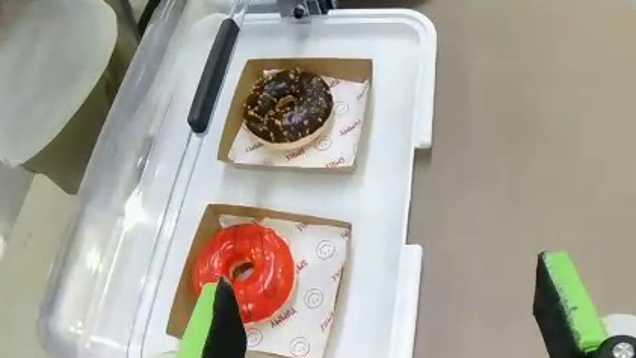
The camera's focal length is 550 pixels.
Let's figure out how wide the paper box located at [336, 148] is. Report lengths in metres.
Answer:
0.142 meters
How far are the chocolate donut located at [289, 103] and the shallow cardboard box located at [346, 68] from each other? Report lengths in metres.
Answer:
0.073 meters
